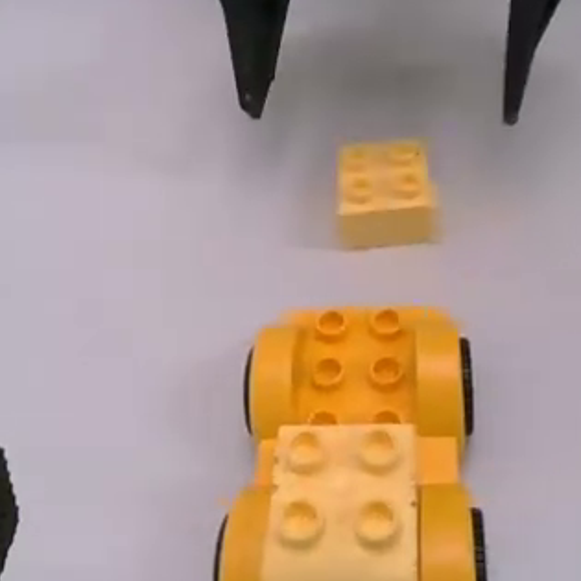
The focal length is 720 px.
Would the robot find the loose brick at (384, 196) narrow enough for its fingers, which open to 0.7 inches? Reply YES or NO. NO.
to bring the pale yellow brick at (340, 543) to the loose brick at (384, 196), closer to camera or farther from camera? Farther.
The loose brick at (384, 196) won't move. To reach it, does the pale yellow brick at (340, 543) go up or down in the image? Up.
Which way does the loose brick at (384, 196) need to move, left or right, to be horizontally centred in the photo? Left.
